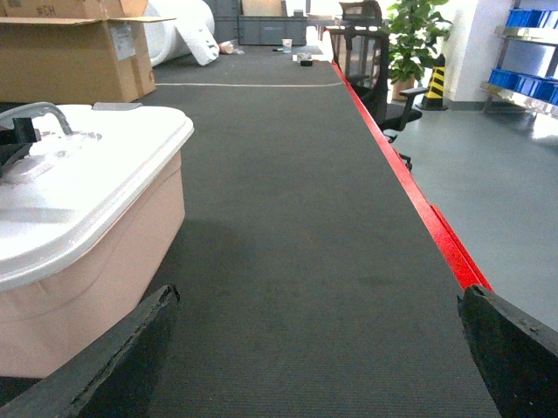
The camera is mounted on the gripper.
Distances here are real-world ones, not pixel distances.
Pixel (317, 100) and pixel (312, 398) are 105 cm apart.
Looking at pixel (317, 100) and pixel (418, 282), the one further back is pixel (317, 100).
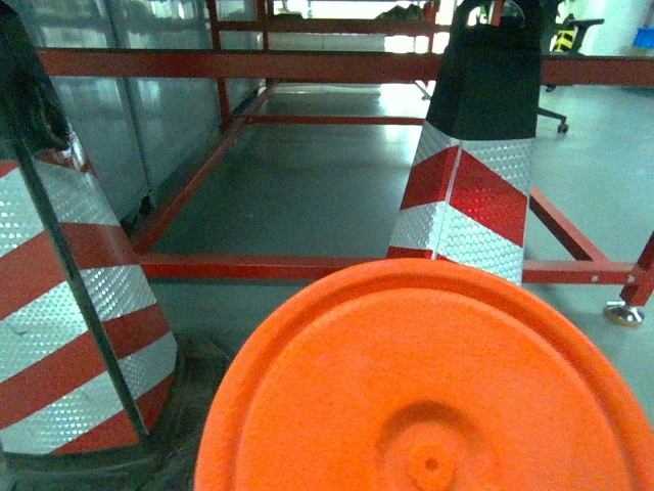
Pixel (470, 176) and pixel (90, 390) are 55 cm apart.
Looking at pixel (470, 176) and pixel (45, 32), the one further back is pixel (45, 32).
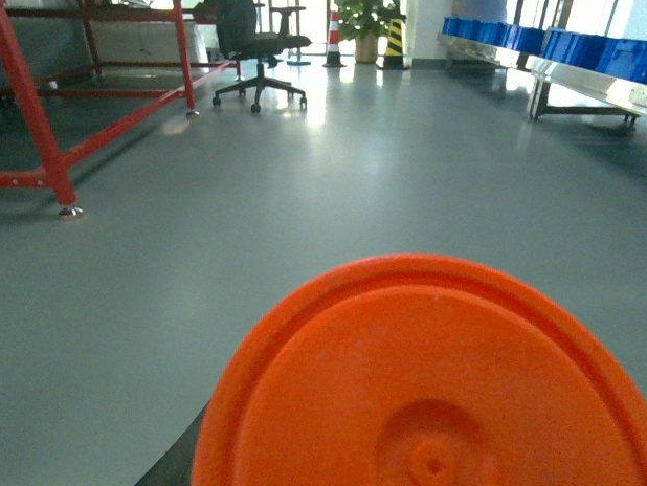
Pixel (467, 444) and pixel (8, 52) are 154 cm apart.
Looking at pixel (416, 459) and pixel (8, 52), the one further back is pixel (8, 52).
